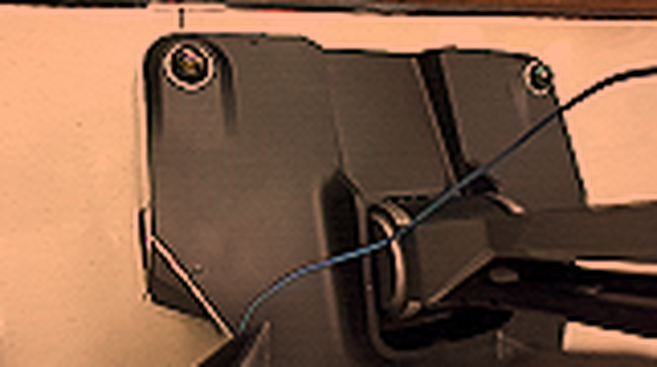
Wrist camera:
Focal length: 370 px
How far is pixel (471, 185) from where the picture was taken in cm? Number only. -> 53.7
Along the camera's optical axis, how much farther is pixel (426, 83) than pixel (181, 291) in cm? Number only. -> 19.7
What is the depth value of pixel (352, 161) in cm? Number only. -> 50.1
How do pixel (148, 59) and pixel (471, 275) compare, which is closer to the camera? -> pixel (471, 275)
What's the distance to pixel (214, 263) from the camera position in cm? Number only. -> 39.6
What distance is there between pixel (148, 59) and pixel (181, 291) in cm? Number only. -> 26.3
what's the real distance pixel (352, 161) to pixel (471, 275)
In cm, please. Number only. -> 22.3
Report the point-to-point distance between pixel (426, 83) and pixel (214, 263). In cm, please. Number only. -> 41.5
